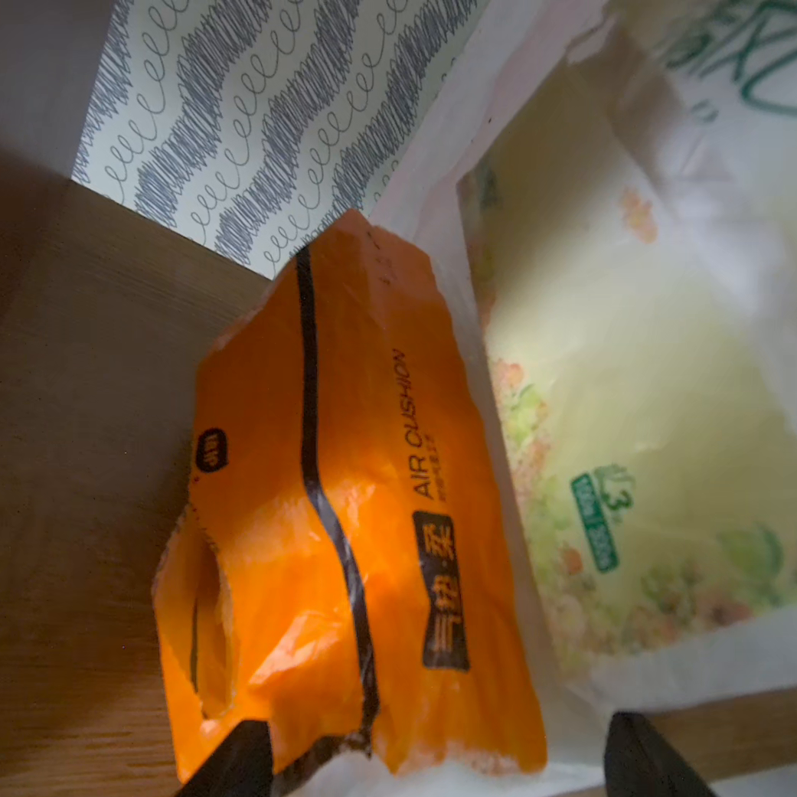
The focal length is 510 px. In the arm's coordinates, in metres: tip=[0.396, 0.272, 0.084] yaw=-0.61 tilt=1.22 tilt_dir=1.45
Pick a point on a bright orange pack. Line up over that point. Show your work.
Bright orange pack: at (335, 614)
Going straight down, the gripper lands at: (436, 742)
Error right in the image ~ -0.007 m
Error up in the image ~ 0.020 m
Image right, in the arm's axes = (cos(yaw), sin(yaw)) = (cos(-0.61), sin(-0.61)) = (0.820, -0.573)
Image up, in the arm's axes = (-sin(yaw), cos(yaw)) = (0.573, 0.820)
Move = error right * image right + error up * image up = -0.007 * (0.820, -0.573) + 0.020 * (0.573, 0.820) = (0.006, 0.020) m
Target = tip + move = (0.396, 0.272) + (0.006, 0.020) = (0.402, 0.292) m
Distance to move = sqrt(0.006**2 + 0.020**2) = 0.021 m
Lined up before moving (within 0.02 m)? 0.021 >= 0.02, so no
